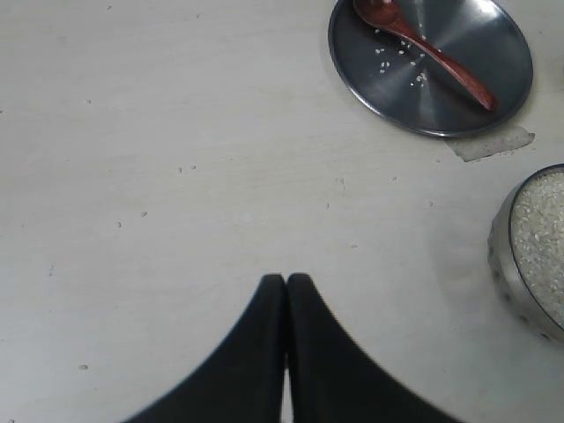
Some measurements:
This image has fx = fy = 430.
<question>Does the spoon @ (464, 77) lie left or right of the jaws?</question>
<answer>Right.</answer>
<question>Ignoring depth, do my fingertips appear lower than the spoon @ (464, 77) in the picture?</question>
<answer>Yes.</answer>
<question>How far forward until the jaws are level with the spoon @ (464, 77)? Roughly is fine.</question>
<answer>33 centimeters.</answer>
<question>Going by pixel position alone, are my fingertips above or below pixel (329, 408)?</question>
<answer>Above.</answer>
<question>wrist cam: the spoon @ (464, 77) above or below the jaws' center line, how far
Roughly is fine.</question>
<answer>3 centimeters up.</answer>
